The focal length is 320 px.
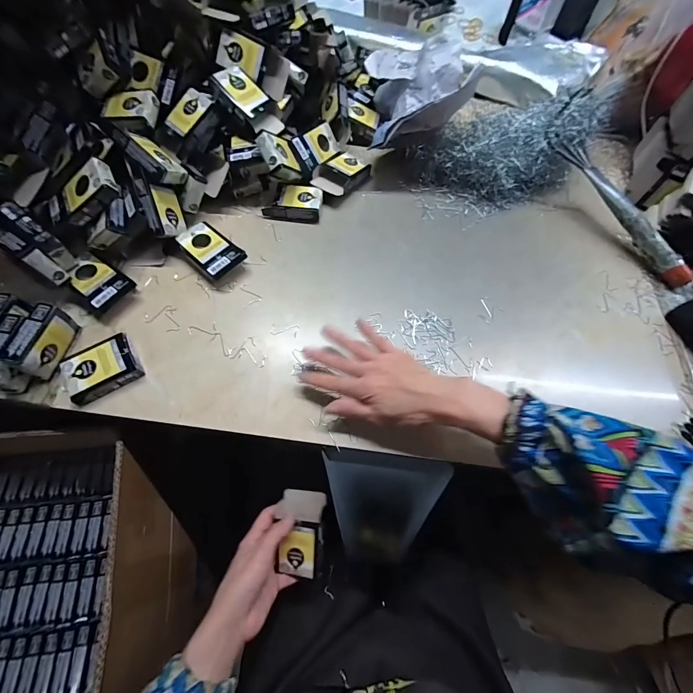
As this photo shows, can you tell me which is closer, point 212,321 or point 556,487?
point 556,487

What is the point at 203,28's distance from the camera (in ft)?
1.438

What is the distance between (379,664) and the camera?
1.197ft

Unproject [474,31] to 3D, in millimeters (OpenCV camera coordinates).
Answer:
(304, -750, 763)

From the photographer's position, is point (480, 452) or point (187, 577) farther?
point (187, 577)

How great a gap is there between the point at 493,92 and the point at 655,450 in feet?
2.269

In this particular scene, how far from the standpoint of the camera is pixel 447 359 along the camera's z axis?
1.318 feet

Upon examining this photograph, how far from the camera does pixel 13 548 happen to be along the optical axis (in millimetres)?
443

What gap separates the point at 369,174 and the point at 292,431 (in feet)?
1.427

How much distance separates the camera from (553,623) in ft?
2.480

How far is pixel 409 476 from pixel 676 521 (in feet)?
0.710

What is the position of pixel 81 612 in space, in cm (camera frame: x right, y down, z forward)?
(-34.8, 34.9, 42.2)

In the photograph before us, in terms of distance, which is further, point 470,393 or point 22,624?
point 22,624

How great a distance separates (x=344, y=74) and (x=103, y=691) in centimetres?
87.7

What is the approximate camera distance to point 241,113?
456mm

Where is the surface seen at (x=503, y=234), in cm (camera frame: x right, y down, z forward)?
(24.6, -17.6, 50.2)

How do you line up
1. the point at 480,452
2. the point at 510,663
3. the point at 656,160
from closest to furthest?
the point at 480,452 → the point at 656,160 → the point at 510,663

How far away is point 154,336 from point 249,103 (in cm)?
35.7

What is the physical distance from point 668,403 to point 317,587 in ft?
1.701

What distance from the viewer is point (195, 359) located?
0.393 m

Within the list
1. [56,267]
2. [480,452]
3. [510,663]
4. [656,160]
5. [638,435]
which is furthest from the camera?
[510,663]

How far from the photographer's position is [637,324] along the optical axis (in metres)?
0.435

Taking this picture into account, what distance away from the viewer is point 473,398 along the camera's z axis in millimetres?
307
